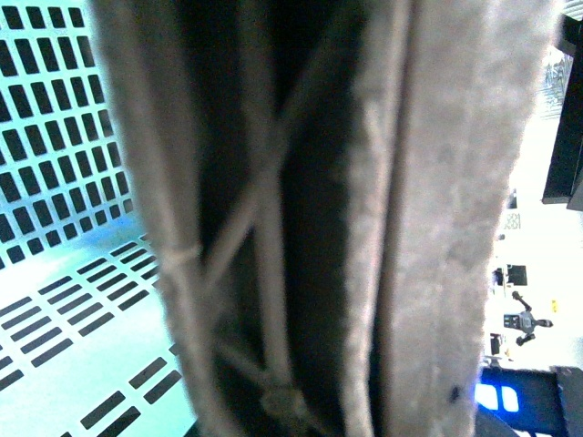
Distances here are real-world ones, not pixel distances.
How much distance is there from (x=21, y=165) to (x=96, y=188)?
53mm

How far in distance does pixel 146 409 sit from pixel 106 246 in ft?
0.528

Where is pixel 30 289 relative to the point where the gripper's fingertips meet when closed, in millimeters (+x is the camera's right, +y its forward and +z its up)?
(-195, 153, -29)

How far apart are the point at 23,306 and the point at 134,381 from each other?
11.5cm

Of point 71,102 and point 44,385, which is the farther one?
point 71,102

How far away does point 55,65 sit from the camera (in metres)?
0.237

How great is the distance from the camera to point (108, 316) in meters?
0.234

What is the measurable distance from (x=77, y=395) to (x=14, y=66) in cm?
19.6

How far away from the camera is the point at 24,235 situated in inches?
9.76

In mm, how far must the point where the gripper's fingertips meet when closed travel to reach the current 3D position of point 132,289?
201

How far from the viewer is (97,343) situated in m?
0.213

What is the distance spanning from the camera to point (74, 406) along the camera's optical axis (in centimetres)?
18.1

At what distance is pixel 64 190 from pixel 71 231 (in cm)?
3.3

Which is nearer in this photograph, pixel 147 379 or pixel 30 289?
pixel 147 379

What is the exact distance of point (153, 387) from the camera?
18.9 centimetres

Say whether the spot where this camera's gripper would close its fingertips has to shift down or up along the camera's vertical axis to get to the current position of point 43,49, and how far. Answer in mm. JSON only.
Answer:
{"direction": "up", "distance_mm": 128}

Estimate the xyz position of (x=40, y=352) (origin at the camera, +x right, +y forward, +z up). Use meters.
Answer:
(-0.145, 0.209, -0.075)

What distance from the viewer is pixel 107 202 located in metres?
0.291

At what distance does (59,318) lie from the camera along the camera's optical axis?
234 mm

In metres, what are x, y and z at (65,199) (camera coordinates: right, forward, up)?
(-0.167, 0.266, 0.017)

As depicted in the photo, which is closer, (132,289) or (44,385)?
(44,385)

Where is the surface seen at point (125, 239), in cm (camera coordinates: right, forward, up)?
(-14.1, 30.7, -1.4)

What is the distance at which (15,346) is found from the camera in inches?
8.37
